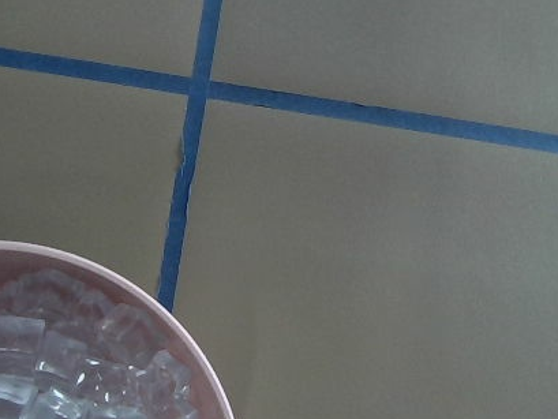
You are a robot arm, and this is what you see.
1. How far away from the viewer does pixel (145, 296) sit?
24.8 centimeters
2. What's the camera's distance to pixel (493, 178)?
36.4 centimeters
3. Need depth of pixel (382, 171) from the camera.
35.9 centimeters
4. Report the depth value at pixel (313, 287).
35.1 centimeters
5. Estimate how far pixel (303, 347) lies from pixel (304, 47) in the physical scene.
16.7 centimeters
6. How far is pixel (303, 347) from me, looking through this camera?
34.8 centimeters
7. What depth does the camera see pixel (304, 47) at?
35.8 centimeters
